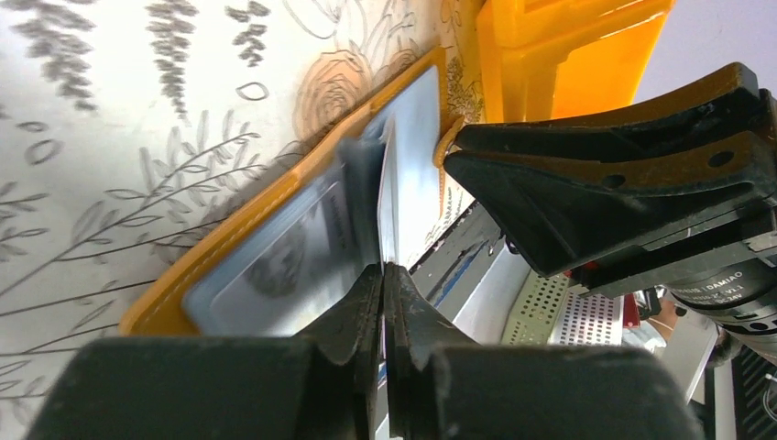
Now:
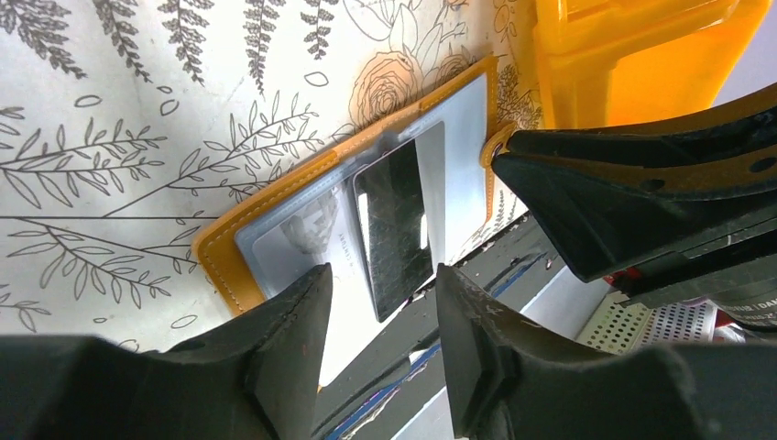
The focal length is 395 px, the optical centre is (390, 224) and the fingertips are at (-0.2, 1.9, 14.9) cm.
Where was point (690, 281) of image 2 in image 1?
[649, 272]
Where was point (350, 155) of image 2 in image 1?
[313, 175]
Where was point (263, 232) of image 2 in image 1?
[221, 287]
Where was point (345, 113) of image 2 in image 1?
[290, 129]
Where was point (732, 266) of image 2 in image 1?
[690, 256]
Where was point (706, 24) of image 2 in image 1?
[649, 16]
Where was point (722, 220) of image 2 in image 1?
[683, 214]
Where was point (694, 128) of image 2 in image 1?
[643, 120]
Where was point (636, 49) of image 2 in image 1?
[587, 41]
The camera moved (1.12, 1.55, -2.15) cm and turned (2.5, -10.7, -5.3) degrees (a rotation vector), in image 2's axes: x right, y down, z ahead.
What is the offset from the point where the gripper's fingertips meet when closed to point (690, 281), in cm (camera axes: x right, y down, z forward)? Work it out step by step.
In image 1: (649, 272)
Lens distortion: small
Without the rotation = (649, 272) rotated by (-2.5, 10.7, 5.3) degrees = (766, 330)
Parallax in x = 766 - 690 = 76 px
Pixels from centre = 766 - 390 = 376 px
Depth = (focal length * move right - pixels from centre * move ahead) / parallax = (395 * 1.12 - 376 * (-2.15)) / 76 = (442.4 - (-808.4)) / 76 = 1250.8 / 76 = 16.5 cm
Right of the camera = (x - centre x) * depth / focal length = (690 - 390) * 16.5 / 395 = 12.5 cm
Down from the camera = (y - centre y) * depth / focal length = (281 - 224) * 16.5 / 395 = 2.4 cm
Offset = (right, down, depth) - fingertips = (12.5, 2.4, 16.5) - (-0.2, 1.9, 14.9) = (12.7, 0.5, 1.6) cm
Would the fingertips close on that exact spot? no
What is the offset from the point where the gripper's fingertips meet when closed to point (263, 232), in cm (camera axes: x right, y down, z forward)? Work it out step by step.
In image 1: (221, 287)
Lens distortion: small
Without the rotation = (221, 287) rotated by (-2.5, 10.7, 5.3) degrees = (296, 289)
Parallax in y = 289 - 232 = 57 px
Pixels from centre = 289 - 224 = 65 px
Depth = (focal length * move down - pixels from centre * move ahead) / parallax = (395 * 1.55 - 65 * (-2.15)) / 57 = (612.25 - (-139.75)) / 57 = 752 / 57 = 13.2 cm
Right of the camera = (x - centre x) * depth / focal length = (263 - 390) * 13.2 / 395 = -4.2 cm
Down from the camera = (y - centre y) * depth / focal length = (232 - 224) * 13.2 / 395 = 0.3 cm
Offset = (right, down, depth) - fingertips = (-4.2, 0.3, 13.2) - (-0.2, 1.9, 14.9) = (-4.0, -1.6, -1.7) cm
Would the fingertips close on that exact spot? no
